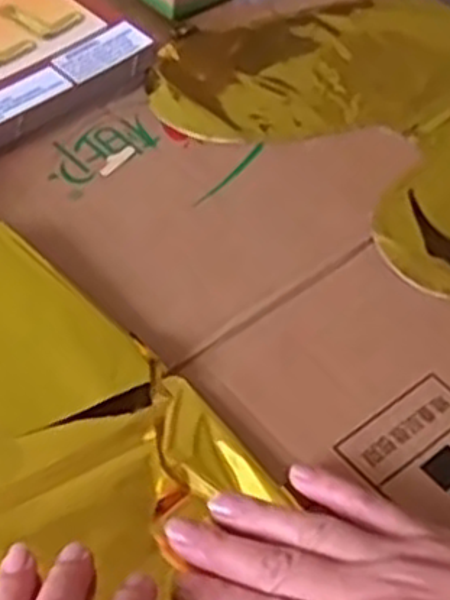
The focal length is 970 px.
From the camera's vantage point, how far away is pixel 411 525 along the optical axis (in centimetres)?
38.1

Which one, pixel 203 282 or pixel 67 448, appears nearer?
pixel 67 448

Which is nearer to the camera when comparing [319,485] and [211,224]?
[319,485]

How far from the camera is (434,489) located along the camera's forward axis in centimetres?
42.3

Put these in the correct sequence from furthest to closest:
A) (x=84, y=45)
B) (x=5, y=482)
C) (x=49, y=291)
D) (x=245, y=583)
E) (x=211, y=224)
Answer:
(x=84, y=45)
(x=211, y=224)
(x=49, y=291)
(x=5, y=482)
(x=245, y=583)

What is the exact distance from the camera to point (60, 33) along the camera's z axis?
602mm

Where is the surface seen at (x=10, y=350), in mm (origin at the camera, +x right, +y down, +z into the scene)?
(-101, 24, 452)

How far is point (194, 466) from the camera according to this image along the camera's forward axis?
415 mm

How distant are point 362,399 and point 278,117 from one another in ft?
0.648

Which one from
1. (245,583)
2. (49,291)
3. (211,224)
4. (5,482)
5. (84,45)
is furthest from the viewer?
(84,45)

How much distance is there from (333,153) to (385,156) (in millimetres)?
29

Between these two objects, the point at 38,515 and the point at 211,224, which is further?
the point at 211,224

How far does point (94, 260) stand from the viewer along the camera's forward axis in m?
0.497

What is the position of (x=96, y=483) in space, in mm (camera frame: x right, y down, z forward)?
(-55, 79, 411)

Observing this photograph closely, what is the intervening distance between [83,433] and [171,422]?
4.0cm

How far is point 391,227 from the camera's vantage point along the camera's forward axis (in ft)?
1.701

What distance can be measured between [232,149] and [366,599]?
288 mm

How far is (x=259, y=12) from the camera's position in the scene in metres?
0.655

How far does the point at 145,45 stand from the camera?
59.0 cm

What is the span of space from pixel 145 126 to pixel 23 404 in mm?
211

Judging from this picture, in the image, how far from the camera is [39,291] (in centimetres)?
47.1

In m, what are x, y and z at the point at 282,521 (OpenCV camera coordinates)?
(0.023, 0.088, 0.387)

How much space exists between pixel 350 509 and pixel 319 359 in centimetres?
9.2
